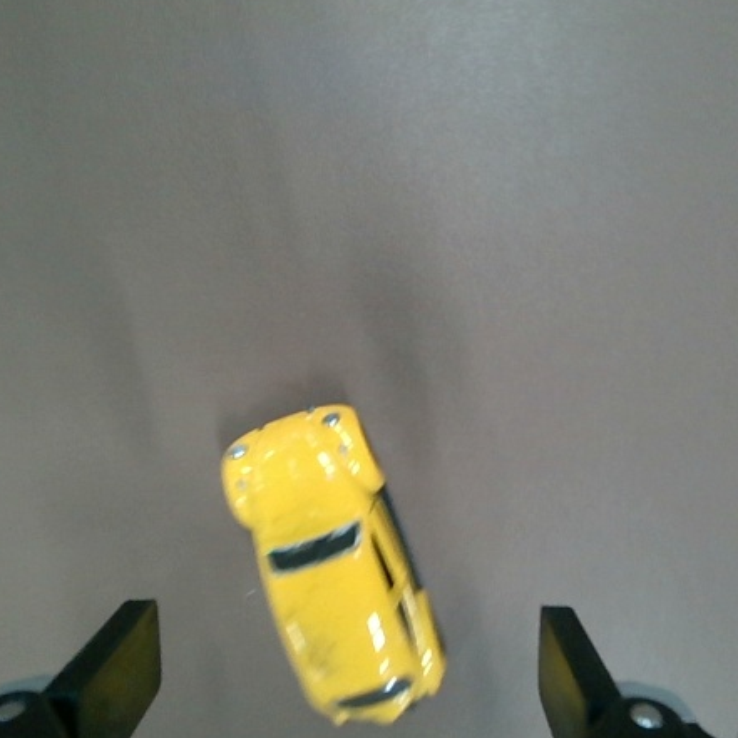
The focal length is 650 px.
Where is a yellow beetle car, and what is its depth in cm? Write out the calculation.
Position in the image: (302, 476)
Opposite edges: (279, 421), (395, 719)
Size in pixels = √((395 - 279)² + (719 - 421)²) = 320 px
Real size ≈ 9.6 cm
Distance = focal length × real size / size in pixels = 650 × 9.6 / 320 = 19.5 cm
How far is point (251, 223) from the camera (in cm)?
21.0
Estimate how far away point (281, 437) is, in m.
0.194
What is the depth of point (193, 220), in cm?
21.0
